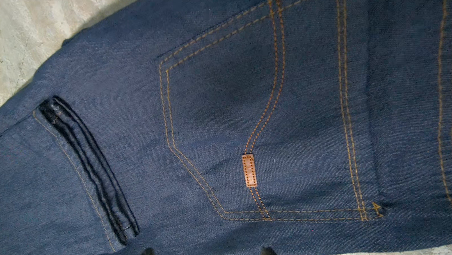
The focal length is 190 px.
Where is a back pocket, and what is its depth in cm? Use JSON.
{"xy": [264, 84], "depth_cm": 13.7}
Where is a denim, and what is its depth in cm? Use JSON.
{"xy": [318, 78], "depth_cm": 12.6}
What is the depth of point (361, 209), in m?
0.140
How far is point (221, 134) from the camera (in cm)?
16.2
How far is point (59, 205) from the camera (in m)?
0.242
